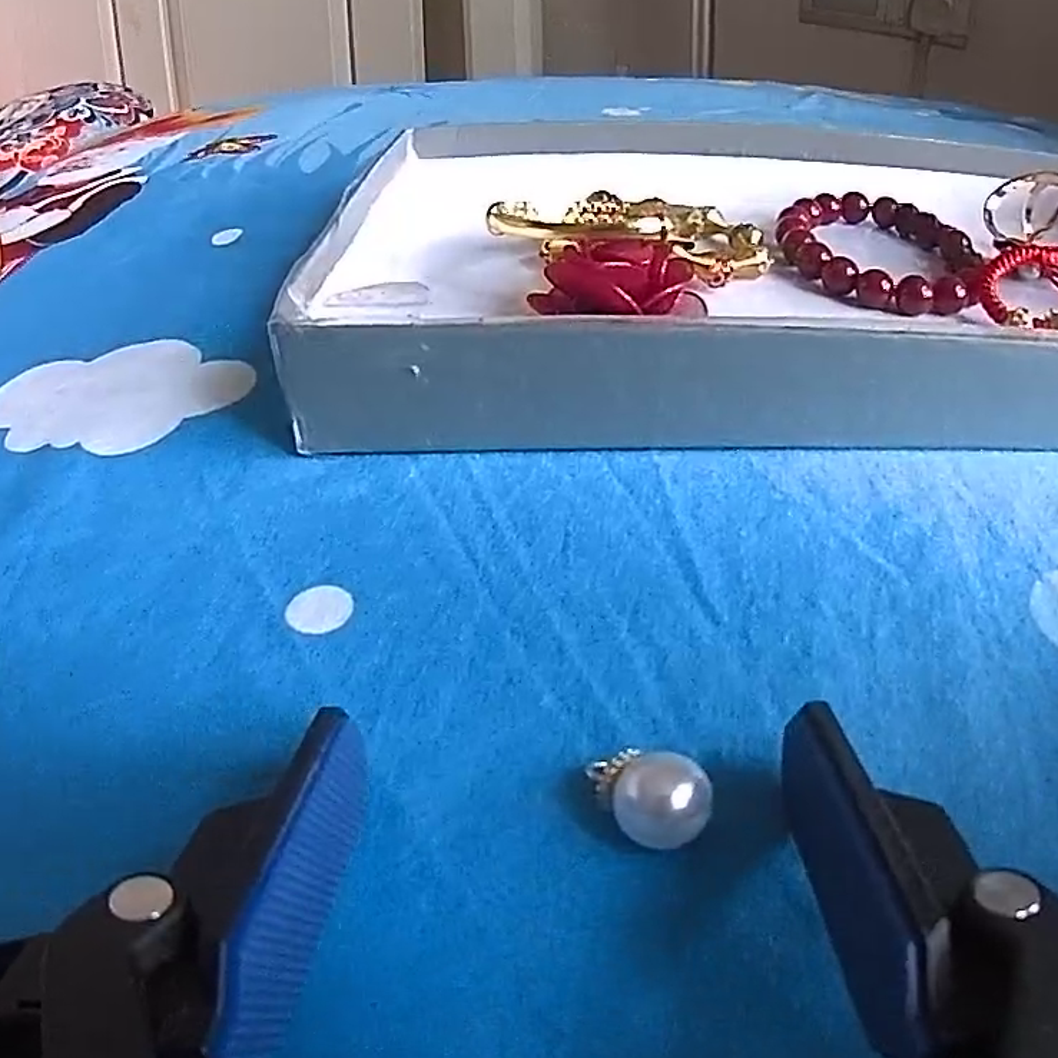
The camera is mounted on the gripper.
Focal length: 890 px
Does the red flower at (606, 274) fall short of being as close to the camera as the pearl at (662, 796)? -> yes
Suppose a radar at the camera lens pinged once. Would the echo off the pearl arrive after the echo off the red flower at (606, 274)? -> no
